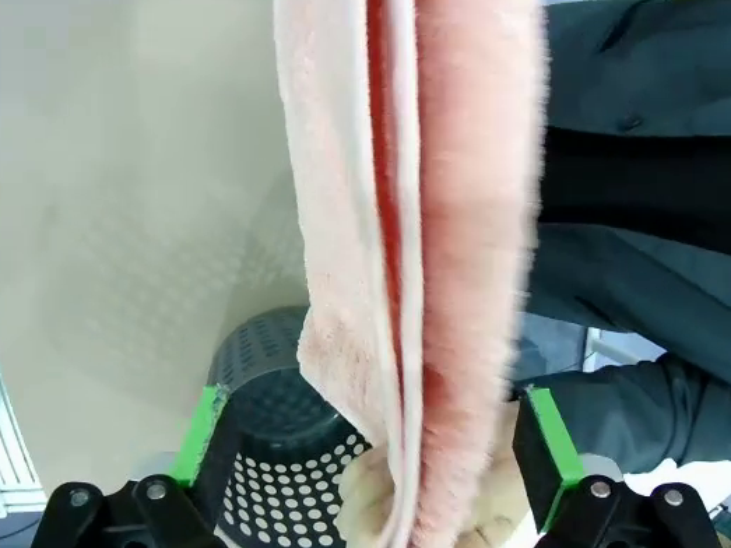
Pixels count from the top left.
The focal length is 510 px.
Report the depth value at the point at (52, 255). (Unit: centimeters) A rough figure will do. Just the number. 49
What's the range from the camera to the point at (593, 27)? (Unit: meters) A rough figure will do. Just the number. 0.44
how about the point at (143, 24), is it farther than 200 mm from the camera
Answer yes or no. yes
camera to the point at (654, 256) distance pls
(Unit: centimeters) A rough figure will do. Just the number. 38
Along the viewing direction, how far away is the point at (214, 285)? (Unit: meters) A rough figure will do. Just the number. 0.56
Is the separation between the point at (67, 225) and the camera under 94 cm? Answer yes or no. yes
